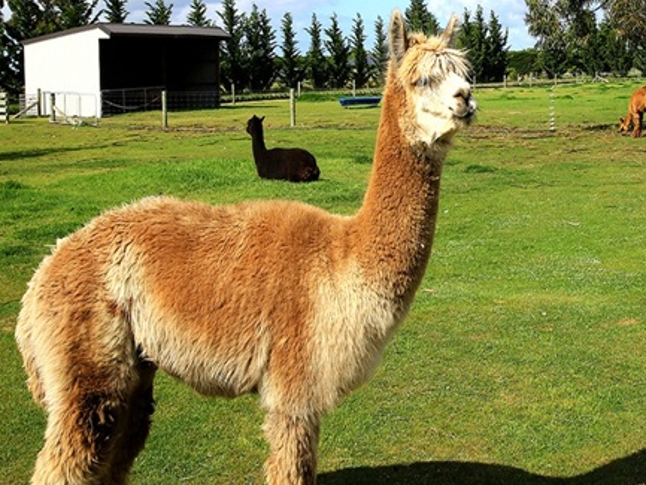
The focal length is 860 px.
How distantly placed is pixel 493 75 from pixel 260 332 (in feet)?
235

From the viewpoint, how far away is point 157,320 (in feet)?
13.6

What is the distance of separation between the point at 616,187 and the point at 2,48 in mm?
42820

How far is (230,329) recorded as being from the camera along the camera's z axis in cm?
414

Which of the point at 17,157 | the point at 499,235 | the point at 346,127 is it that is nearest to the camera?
the point at 499,235

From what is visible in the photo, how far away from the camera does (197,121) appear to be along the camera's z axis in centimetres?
3681

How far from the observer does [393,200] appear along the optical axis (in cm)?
415

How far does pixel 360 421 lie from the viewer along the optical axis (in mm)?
6270

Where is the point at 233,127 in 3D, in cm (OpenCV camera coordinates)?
(-343, -440, 3272)

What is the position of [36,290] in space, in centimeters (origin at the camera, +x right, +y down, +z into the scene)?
(-142, 24, 425)

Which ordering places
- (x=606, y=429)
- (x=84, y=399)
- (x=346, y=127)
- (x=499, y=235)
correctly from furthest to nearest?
(x=346, y=127), (x=499, y=235), (x=606, y=429), (x=84, y=399)

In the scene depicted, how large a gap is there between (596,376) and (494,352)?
0.95m

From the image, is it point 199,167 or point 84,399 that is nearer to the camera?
point 84,399

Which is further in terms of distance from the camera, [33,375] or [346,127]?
[346,127]

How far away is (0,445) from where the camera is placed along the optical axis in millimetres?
5884

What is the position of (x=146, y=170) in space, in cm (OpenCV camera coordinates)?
(-350, -142, 1700)

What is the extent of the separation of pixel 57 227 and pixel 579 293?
299 inches

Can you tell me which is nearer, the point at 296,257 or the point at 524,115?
the point at 296,257

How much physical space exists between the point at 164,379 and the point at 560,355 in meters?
3.43

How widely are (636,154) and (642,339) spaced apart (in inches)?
639

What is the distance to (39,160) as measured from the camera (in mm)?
23521

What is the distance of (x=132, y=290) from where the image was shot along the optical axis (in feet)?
13.6

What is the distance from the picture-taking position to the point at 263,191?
1600 cm
